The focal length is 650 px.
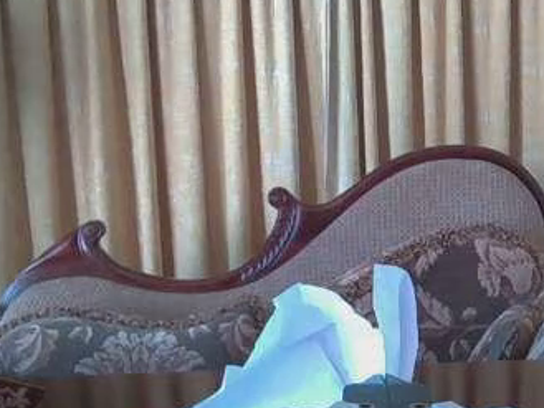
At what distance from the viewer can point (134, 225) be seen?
2.538 m

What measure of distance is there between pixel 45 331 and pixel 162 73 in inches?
44.14

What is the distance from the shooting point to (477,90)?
2408 mm

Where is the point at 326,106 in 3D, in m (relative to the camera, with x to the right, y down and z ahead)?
(0.206, -0.360, 2.414)

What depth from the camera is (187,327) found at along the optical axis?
68.50 inches

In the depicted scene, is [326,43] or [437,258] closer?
[437,258]

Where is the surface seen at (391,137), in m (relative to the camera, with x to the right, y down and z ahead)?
(0.455, -0.251, 2.446)

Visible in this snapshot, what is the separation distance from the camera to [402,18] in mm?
2404

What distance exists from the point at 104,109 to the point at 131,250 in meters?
0.531

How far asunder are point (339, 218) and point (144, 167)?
90.7 cm

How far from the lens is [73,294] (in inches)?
75.09

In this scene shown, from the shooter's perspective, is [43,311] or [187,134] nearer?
[43,311]

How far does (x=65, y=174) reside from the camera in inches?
100.67

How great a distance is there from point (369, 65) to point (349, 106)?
0.172 m

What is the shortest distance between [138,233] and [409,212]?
44.94 inches

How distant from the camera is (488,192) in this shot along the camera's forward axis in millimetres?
1808

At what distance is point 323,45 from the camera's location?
2404 mm

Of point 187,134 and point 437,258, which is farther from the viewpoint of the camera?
point 187,134

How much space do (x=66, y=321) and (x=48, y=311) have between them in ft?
0.222

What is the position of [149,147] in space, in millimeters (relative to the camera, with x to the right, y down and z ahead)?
(-446, -206, 2491)

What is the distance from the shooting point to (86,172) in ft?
8.311
